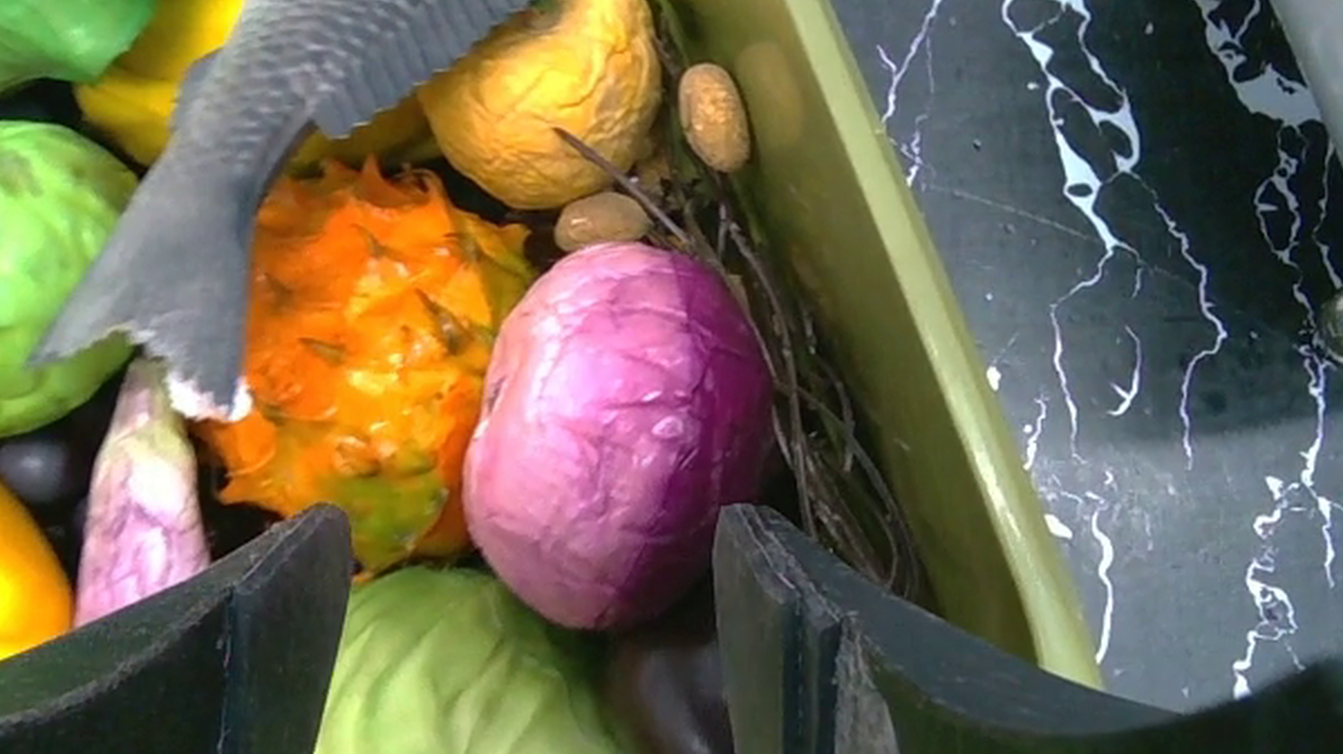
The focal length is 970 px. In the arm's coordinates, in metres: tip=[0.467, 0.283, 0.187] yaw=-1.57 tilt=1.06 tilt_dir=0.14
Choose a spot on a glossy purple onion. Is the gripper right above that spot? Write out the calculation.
Glossy purple onion: pixel (618, 437)
Where the gripper would land: (556, 529)
Error right in the image ~ 0.012 m
Error up in the image ~ 0.015 m
Image right, in the arm's axes = (cos(yaw), sin(yaw)) = (cos(-1.57), sin(-1.57)) = (0.001, -1.000)
Image up, in the arm's axes = (-sin(yaw), cos(yaw)) = (1.000, 0.001)
Move = error right * image right + error up * image up = 0.012 * (0.001, -1.000) + 0.015 * (1.000, 0.001) = (0.015, -0.012) m
Goal = tip + move = (0.467, 0.283) + (0.015, -0.012) = (0.482, 0.271) m
Length of the move = sqrt(0.015**2 + (-0.012)**2) = 0.019 m
Lined up (within 0.02 m)? 0.019 < 0.02, so yes
